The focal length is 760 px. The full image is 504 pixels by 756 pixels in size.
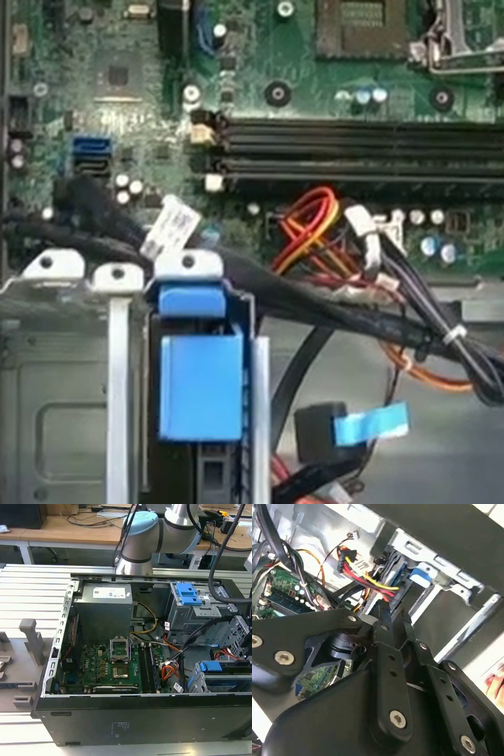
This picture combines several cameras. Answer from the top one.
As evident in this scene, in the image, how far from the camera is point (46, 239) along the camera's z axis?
0.919 feet

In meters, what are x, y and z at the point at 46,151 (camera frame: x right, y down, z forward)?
(-0.090, -0.044, 0.335)

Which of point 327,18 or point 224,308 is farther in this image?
point 327,18

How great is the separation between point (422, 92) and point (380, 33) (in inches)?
1.29

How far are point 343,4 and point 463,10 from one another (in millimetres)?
56

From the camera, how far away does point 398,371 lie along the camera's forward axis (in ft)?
1.140

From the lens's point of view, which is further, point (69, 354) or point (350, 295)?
point (69, 354)

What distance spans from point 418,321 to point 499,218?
83 millimetres

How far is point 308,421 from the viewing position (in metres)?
0.182

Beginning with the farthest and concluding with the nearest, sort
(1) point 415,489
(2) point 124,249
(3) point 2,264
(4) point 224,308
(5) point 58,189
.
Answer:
1. (1) point 415,489
2. (3) point 2,264
3. (5) point 58,189
4. (2) point 124,249
5. (4) point 224,308

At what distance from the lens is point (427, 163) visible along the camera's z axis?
1.130 ft

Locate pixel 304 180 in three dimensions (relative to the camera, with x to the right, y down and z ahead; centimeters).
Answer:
(2.1, -2.8, 31.5)

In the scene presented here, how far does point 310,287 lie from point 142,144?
4.15 inches

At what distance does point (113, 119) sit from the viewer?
0.341m

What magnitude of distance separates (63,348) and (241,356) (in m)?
0.167

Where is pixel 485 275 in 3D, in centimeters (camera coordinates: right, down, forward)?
(10.9, 1.2, 36.0)

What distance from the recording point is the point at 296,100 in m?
0.352

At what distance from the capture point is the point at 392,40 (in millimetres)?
358

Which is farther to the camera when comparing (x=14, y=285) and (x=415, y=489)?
(x=415, y=489)

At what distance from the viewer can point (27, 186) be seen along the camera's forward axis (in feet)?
1.086

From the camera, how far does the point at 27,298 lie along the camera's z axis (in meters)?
0.228

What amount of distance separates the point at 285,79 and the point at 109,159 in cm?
8.7

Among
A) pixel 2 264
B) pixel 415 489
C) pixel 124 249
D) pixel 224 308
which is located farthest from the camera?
pixel 415 489
